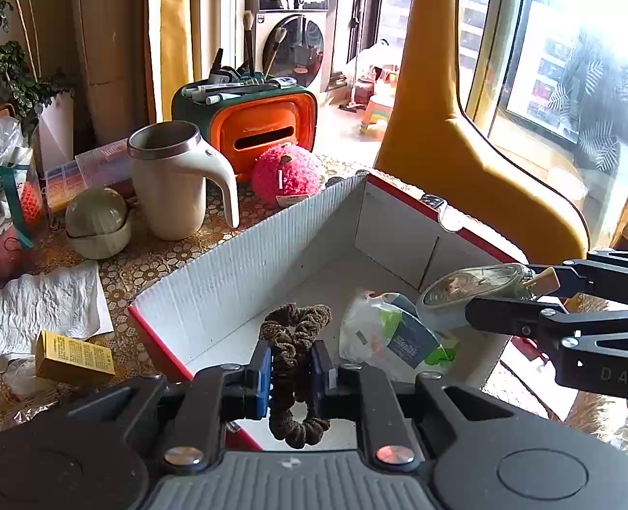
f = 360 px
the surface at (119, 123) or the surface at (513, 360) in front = The surface at (513, 360).
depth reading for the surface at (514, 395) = 31.5 cm.
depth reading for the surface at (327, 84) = 236.0 cm.
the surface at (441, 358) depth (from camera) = 29.8 cm.
